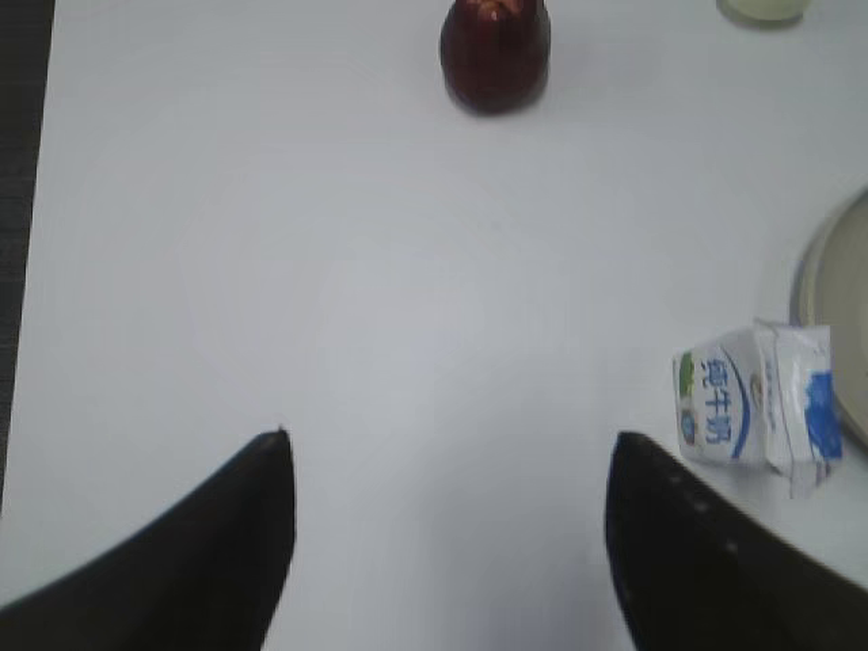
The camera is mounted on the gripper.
Is the milk near (756, 408) sitting left or right of the fingertips? Right.
Is the plate near (823, 265) sitting left or right of the fingertips? Right.
Could you estimate how far the plate near (823, 265) is from the camera, in m? Roughly is fine. 0.37 meters.
Tell me the distance between the camera and the milk near (756, 408). (in m) Roughly is fine. 0.27 meters.
